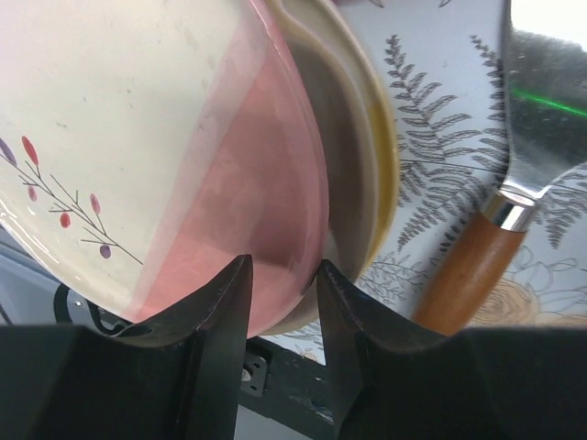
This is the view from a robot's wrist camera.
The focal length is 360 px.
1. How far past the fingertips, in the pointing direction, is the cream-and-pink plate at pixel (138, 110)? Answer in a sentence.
Ignoring sideways offset, the cream-and-pink plate at pixel (138, 110) is ahead of the fingertips along the approach axis by 7.4 centimeters.
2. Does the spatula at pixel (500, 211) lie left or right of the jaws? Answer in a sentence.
To bring the tool in line with the spatula at pixel (500, 211), nudge it right.
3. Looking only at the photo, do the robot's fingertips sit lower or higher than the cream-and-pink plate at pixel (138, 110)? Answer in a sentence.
In the photo, the robot's fingertips appear lower than the cream-and-pink plate at pixel (138, 110).
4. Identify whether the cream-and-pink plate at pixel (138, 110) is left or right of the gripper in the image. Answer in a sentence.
Measured against the claw, the cream-and-pink plate at pixel (138, 110) lies left.
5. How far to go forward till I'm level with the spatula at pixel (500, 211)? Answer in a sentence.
Along the gripper's pointing direction, the spatula at pixel (500, 211) lies ahead of the fingertips by 1.2 centimeters.
